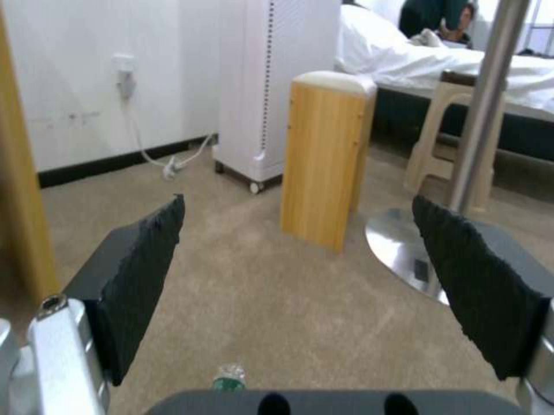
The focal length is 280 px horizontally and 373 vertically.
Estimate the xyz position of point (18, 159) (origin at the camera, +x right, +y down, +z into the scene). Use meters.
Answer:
(-0.461, -0.066, 0.496)

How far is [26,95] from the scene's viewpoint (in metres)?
1.02

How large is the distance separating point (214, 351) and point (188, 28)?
132.6 cm

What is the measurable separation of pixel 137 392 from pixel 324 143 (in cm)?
69.5

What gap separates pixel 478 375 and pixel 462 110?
1185 millimetres

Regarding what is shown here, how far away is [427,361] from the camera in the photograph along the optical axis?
2.155ft

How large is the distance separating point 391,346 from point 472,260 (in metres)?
0.68

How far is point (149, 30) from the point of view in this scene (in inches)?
51.66

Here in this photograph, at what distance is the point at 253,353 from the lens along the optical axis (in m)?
0.63

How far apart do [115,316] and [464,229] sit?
0.354ft

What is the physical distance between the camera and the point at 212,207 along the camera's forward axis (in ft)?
3.73

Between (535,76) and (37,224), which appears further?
(535,76)

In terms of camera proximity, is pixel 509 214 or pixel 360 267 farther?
pixel 509 214

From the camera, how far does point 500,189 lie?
1649mm

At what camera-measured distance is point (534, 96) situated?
1600mm

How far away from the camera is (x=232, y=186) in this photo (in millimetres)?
1322

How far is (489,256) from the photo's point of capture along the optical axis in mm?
84

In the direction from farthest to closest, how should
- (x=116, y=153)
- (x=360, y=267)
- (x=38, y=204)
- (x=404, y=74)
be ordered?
1. (x=404, y=74)
2. (x=116, y=153)
3. (x=360, y=267)
4. (x=38, y=204)

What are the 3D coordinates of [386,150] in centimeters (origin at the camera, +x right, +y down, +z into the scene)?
(84.7, -34.0, 219.6)

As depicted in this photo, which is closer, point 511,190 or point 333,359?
point 333,359

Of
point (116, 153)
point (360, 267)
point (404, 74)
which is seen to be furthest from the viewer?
point (404, 74)

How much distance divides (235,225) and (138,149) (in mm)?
695

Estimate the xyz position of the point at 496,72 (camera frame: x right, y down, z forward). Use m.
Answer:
(0.629, -0.294, 0.802)
